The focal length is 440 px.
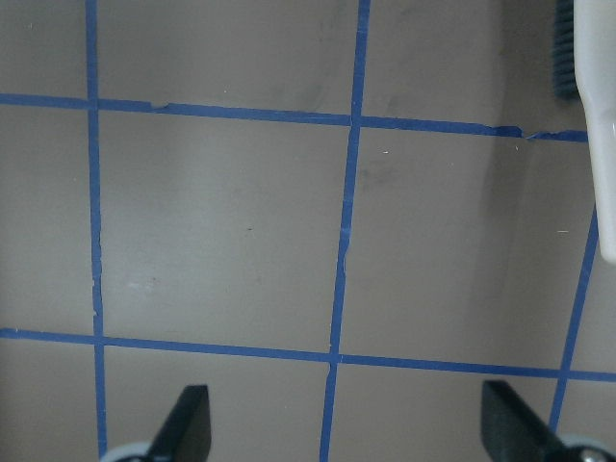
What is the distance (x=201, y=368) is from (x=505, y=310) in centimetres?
31.9

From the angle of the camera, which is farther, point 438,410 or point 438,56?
point 438,410

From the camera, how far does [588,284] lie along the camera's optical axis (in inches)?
17.31

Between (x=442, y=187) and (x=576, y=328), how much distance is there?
0.666 ft

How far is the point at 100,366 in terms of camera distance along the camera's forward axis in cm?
47.3

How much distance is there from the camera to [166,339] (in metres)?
0.464

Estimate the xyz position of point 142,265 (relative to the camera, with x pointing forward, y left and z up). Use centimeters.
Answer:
(44.7, 17.2, -3.7)

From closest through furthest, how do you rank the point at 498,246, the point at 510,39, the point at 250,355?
1. the point at 510,39
2. the point at 498,246
3. the point at 250,355

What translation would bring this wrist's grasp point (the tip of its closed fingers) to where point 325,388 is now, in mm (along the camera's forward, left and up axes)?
(312, -2, -110)

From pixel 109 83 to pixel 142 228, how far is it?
0.139 m

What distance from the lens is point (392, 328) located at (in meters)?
0.455

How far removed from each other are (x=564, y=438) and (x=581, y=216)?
245 mm

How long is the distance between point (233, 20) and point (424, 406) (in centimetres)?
42.7

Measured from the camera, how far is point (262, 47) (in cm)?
40.1

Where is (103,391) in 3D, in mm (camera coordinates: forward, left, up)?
(480, 227, -176)

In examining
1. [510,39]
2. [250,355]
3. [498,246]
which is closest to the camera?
[510,39]

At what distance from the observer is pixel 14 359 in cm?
47.4

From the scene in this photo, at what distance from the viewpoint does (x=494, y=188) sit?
422 mm

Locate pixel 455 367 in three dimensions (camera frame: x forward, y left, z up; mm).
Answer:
(462, -147, -145)

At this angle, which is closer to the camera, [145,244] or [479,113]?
[479,113]

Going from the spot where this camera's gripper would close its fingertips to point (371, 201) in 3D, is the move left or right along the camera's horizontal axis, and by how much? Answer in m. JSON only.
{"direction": "right", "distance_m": 0.044}

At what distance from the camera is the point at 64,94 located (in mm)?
414

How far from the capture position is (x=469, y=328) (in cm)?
45.3

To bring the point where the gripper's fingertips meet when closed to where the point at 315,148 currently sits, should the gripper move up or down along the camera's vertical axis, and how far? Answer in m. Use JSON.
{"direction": "up", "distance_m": 0.135}

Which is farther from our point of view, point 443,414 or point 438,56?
point 443,414

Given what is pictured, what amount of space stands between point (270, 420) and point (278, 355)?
0.253 feet

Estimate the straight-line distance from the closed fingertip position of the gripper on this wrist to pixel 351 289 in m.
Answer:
0.289
